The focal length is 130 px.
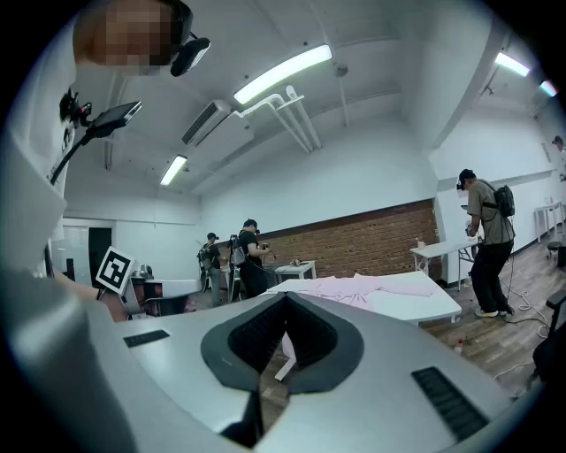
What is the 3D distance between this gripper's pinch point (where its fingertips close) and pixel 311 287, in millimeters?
1045

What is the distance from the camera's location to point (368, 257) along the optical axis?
81.24 inches

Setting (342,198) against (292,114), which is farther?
(342,198)

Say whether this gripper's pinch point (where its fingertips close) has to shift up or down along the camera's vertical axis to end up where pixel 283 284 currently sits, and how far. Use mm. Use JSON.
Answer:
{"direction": "down", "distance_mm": 479}

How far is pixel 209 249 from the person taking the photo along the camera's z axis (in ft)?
8.645

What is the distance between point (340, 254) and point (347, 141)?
81.50 inches

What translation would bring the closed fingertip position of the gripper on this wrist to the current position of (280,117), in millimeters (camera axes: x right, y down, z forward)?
(-86, -1540, 1365)

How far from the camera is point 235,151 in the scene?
2.518 meters

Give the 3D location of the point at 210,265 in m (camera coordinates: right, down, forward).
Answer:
(-1.663, 0.815, 2.586)

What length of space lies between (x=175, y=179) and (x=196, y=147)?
2031mm

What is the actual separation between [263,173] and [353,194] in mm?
1987

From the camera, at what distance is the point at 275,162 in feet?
9.053

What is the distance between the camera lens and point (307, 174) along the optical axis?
8.006 feet

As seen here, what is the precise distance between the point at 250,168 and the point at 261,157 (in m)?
0.422

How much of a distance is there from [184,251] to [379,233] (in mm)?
4654

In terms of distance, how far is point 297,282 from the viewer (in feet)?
3.987

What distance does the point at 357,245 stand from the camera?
215.9cm

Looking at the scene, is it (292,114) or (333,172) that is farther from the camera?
(333,172)

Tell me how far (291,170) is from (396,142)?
2022mm

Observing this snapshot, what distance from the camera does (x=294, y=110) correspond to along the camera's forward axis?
1.638 m

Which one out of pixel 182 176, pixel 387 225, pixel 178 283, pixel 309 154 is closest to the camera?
pixel 178 283

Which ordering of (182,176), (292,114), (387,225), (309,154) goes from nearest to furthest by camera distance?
(292,114) → (387,225) → (309,154) → (182,176)

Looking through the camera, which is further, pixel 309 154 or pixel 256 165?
pixel 256 165

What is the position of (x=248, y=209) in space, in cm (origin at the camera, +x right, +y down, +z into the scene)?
(-94.8, -45.5, 308.1)

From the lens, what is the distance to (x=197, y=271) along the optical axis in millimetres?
3379

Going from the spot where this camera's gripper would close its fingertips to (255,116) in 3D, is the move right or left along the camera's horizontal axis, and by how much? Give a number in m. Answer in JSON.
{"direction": "left", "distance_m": 0.526}

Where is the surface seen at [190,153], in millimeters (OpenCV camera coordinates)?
(-1822, -1403, 1969)
